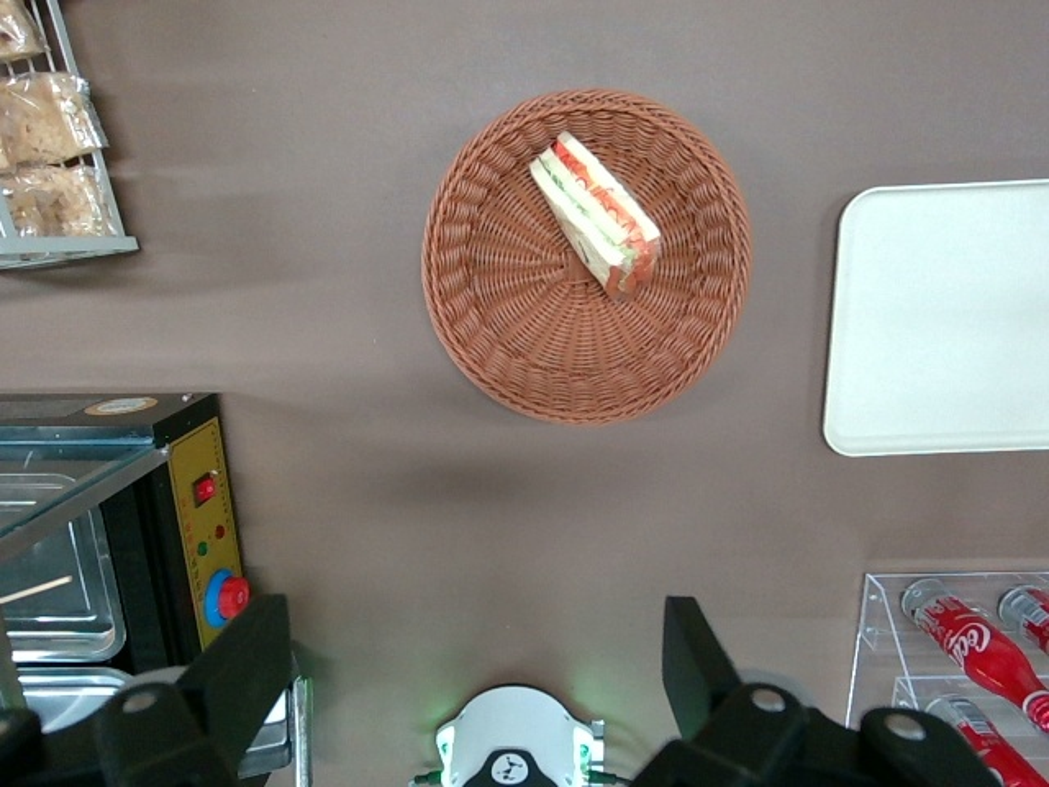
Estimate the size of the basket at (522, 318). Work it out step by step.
Real span ~ 29.2 cm
Edges: (586, 90), (586, 423)
Span in pixels = 423 - 90 = 333 px
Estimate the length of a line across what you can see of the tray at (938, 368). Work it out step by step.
Real span ~ 26.5 cm
Edges: (936, 186), (936, 451)
Span in pixels = 451 - 186 = 265 px
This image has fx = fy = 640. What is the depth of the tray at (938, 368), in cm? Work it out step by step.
Depth = focal length * real span / span in pixels = 640 * 26.5 / 265 = 64.0 cm
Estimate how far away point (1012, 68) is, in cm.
56.5
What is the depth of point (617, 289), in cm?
55.5
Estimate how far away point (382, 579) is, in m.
0.722
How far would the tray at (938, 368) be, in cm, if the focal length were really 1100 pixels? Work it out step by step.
Depth = focal length * real span / span in pixels = 1100 * 26.5 / 265 = 110.0 cm
